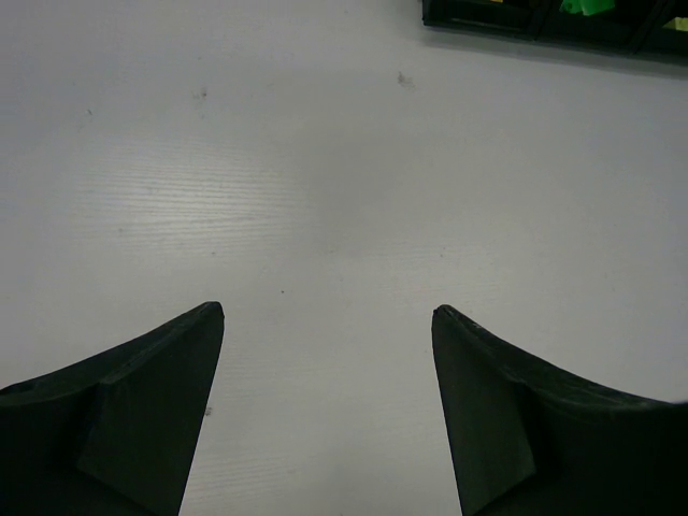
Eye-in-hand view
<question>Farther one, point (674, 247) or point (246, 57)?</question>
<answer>point (674, 247)</answer>
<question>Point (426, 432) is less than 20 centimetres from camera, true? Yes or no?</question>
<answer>no</answer>
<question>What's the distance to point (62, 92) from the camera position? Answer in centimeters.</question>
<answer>about 34.8 centimetres</answer>
